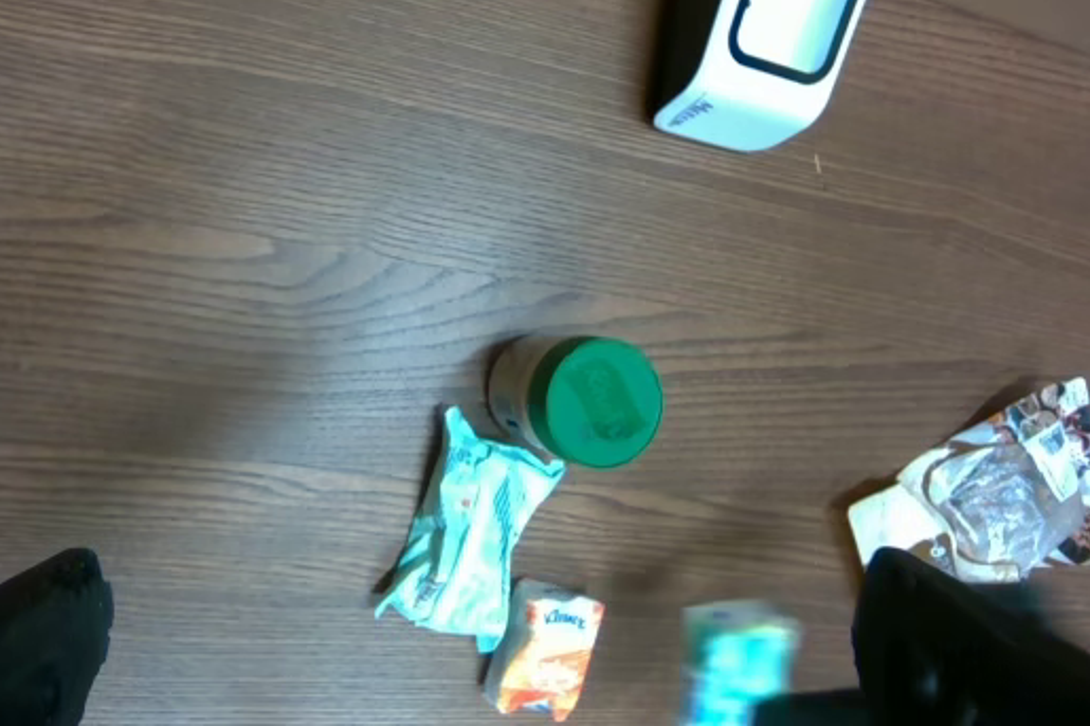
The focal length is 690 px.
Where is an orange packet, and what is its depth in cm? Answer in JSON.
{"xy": [538, 665], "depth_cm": 39.2}
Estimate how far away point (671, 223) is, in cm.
44.4
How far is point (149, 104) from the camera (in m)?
0.356
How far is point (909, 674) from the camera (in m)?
0.086
